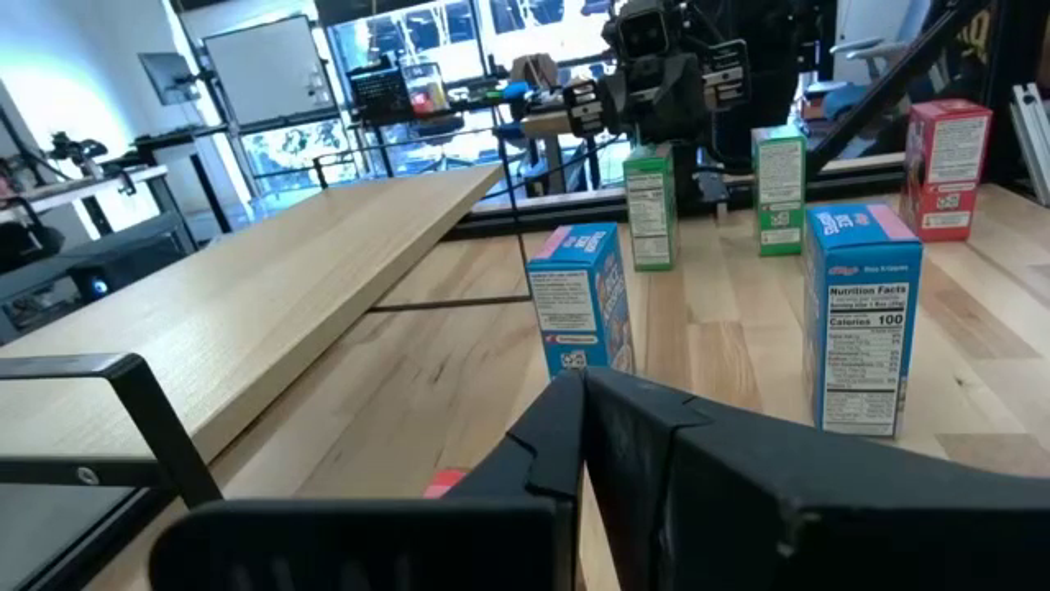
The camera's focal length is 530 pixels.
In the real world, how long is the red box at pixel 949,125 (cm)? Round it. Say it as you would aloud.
thirteen centimetres

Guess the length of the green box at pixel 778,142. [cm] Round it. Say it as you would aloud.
thirteen centimetres

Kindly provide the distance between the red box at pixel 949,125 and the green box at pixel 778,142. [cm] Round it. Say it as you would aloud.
fourteen centimetres

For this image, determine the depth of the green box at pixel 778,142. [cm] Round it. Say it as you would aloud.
fifty centimetres

